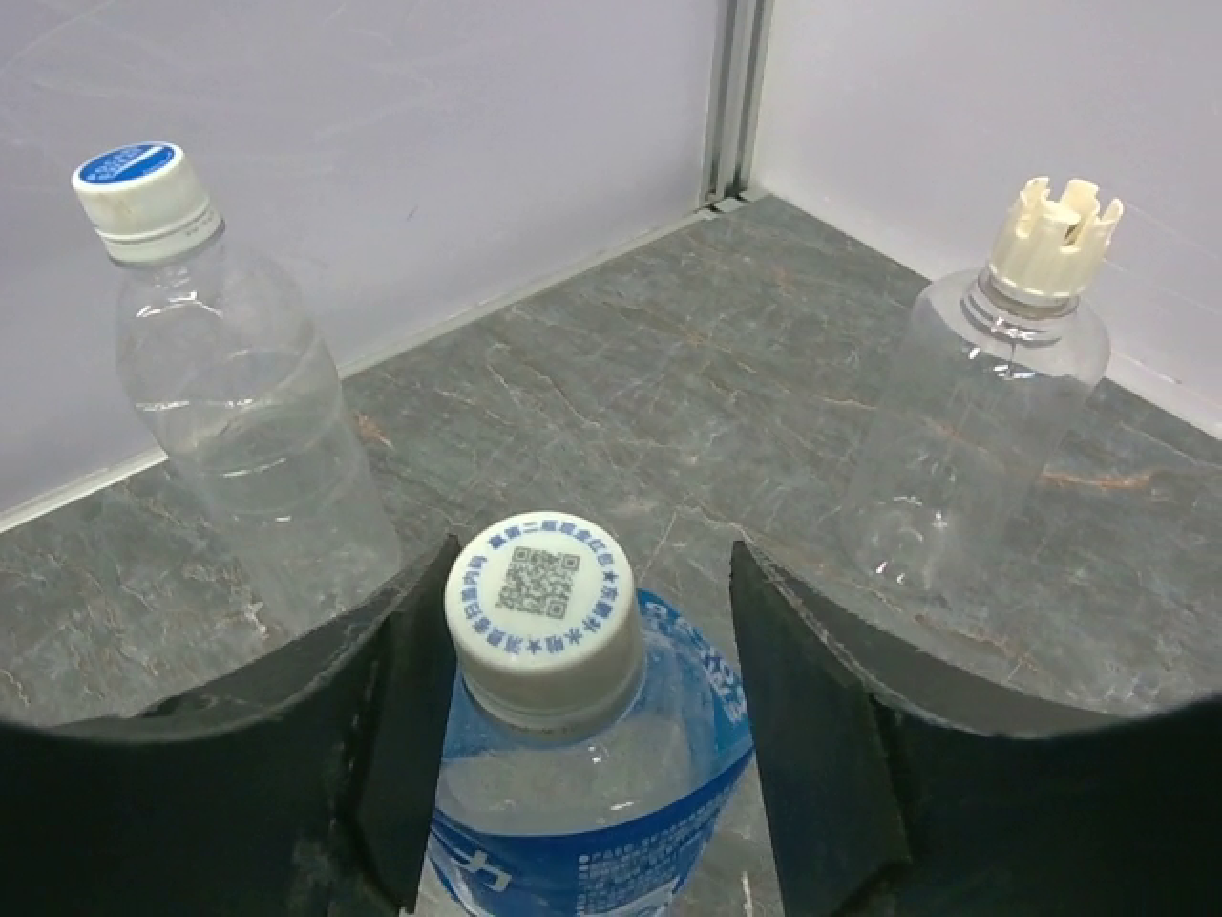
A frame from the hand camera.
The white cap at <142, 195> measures 30 mm across.
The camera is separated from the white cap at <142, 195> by 197 mm.
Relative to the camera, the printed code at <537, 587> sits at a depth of 113 mm.
